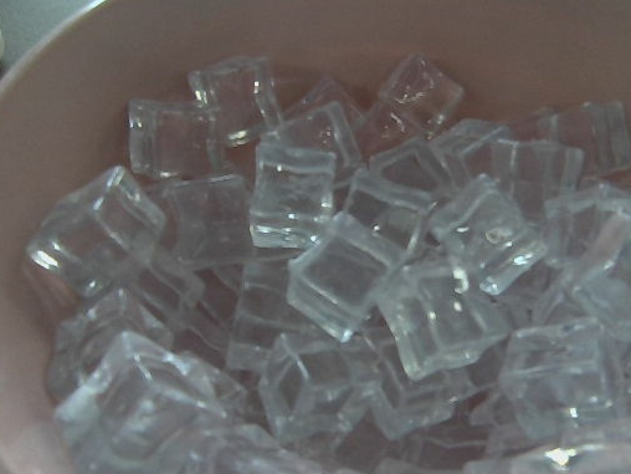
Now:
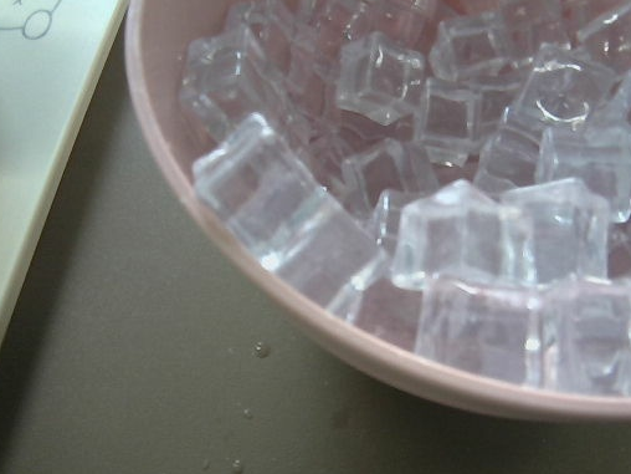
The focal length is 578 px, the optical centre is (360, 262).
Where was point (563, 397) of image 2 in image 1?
out of view
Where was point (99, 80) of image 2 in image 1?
out of view
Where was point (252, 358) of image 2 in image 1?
out of view
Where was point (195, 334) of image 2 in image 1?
out of view
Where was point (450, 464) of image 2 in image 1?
out of view
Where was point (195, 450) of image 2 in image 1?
out of view
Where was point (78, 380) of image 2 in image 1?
out of view
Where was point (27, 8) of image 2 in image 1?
out of view
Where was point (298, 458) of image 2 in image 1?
out of view
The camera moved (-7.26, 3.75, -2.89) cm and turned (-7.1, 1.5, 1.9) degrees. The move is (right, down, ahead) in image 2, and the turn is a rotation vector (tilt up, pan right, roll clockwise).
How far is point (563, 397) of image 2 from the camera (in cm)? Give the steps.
Match in image 1: out of view, so can't triangulate
Estimated depth ≈ 10.0 cm
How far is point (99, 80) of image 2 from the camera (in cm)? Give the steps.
Match in image 1: out of view, so can't triangulate
Estimated depth ≈ 25.4 cm
